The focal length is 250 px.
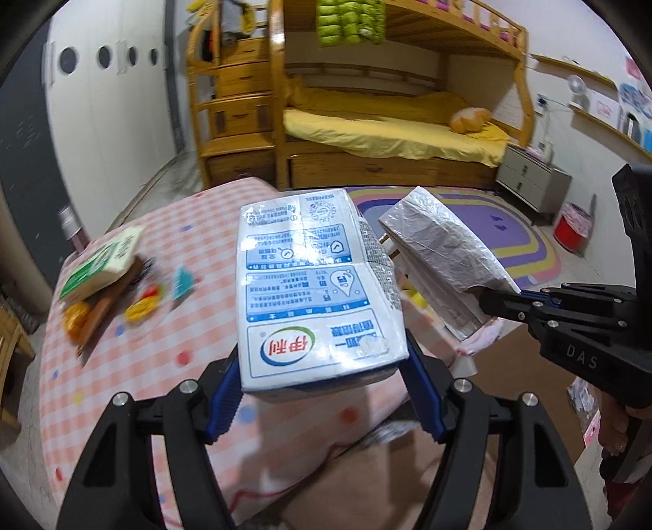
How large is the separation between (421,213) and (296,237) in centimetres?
10.9

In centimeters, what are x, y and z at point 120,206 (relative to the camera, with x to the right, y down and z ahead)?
(-128.7, -43.1, 113.8)

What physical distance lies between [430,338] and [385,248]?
3.60 inches

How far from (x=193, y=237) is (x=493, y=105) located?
8.655ft

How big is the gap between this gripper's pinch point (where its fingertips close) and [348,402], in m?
0.07

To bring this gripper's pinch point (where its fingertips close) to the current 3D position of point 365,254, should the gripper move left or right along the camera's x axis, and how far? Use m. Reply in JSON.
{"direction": "right", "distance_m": 0.020}

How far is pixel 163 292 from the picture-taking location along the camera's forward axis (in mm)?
237

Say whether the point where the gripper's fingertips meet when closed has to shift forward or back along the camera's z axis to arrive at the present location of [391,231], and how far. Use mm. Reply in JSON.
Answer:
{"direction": "forward", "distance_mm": 62}

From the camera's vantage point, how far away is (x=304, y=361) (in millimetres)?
86

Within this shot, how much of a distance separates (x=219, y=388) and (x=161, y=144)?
7.762 ft

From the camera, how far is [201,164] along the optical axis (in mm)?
1169

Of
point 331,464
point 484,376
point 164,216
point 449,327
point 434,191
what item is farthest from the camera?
point 434,191

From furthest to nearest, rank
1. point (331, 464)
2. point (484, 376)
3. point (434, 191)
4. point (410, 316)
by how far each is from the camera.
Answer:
1. point (434, 191)
2. point (484, 376)
3. point (410, 316)
4. point (331, 464)

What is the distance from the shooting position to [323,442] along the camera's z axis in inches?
5.54

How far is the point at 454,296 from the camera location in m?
0.17

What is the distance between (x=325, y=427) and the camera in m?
0.15

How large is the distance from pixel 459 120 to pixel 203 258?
2200 mm

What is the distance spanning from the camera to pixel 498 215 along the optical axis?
1274 millimetres

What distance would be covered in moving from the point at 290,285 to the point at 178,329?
0.17 meters

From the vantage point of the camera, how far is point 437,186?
1.48 m

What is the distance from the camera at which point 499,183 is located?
1.43m

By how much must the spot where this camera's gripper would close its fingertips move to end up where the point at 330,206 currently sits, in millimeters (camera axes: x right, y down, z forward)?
(3, -74, 6)

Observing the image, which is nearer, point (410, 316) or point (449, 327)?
point (449, 327)

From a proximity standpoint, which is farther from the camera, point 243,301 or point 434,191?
point 434,191

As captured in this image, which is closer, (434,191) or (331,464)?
(331,464)

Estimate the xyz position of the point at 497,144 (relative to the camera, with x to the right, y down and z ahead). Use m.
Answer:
(1.324, -1.006, 1.401)

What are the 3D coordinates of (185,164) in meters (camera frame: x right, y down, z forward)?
(-1.275, -1.014, 1.872)
